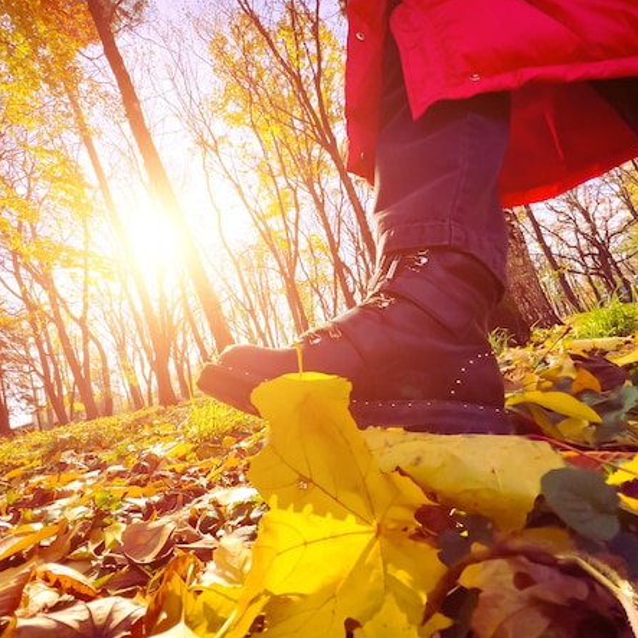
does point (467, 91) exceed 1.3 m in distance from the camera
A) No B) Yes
A

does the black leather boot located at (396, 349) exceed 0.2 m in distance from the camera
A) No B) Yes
B

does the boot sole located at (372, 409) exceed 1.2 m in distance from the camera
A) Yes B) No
B

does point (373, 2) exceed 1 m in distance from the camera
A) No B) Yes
A

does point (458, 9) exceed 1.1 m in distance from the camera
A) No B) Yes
A

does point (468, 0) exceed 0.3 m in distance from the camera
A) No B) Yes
B

